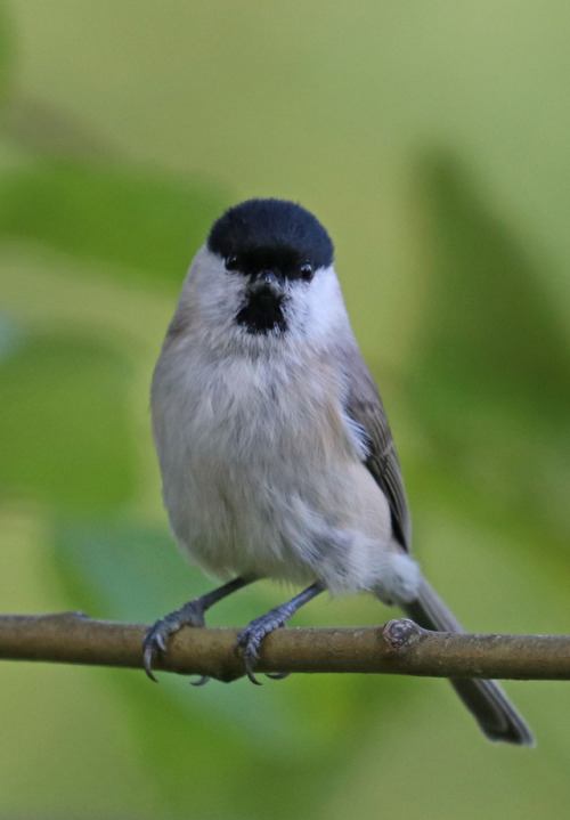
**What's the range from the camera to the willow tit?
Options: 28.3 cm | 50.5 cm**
28.3 cm

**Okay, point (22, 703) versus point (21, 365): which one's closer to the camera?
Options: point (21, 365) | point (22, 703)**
point (21, 365)

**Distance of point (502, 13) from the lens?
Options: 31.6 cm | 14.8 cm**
31.6 cm

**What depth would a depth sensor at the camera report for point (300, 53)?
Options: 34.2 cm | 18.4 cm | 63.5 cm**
34.2 cm

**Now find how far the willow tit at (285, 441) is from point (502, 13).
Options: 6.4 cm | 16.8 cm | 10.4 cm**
10.4 cm

